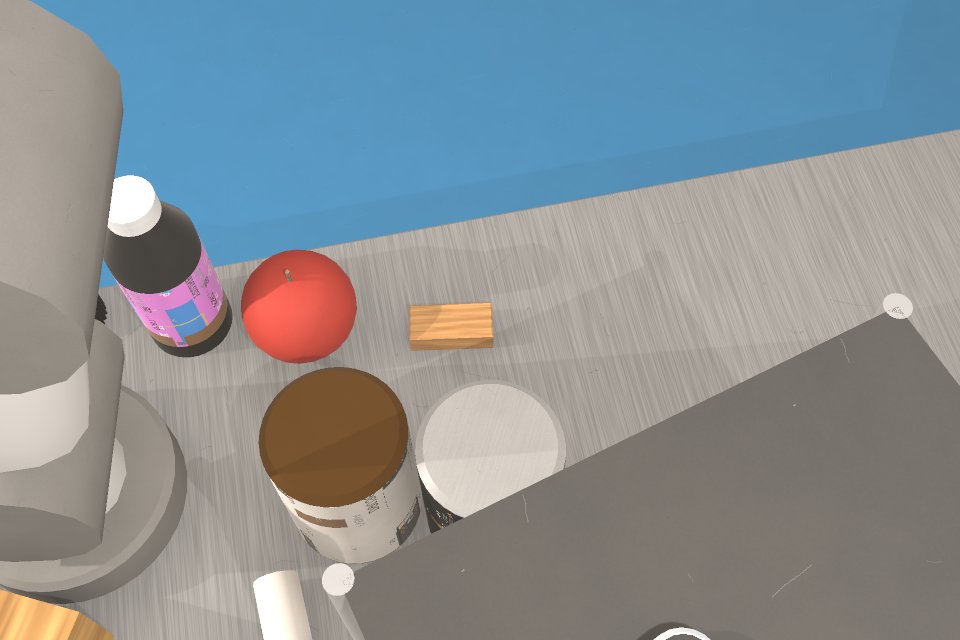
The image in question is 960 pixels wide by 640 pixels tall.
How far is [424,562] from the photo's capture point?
1.027ft

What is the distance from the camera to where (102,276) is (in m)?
1.583

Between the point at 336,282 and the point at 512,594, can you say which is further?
the point at 336,282

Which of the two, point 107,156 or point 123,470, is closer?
point 107,156

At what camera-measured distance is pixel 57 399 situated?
1.534 ft

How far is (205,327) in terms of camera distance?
0.666m

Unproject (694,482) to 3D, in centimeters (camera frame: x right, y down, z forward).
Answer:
(6.2, 4.7, 32.2)

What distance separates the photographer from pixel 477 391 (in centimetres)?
55.2

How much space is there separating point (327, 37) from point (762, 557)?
1.593 m

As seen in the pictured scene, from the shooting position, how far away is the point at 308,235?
5.276ft

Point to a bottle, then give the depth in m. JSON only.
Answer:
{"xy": [164, 270], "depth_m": 0.602}

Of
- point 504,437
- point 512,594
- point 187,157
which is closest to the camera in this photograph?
point 512,594

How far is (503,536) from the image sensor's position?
0.316 meters

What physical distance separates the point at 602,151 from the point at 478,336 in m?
1.047

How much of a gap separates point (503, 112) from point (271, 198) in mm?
378

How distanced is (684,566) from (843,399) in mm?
73

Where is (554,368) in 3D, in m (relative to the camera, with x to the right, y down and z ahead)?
(0.046, 0.030, 0.678)

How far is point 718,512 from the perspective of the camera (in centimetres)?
31.8

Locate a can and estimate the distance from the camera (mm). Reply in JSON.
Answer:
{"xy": [484, 448], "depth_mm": 538}
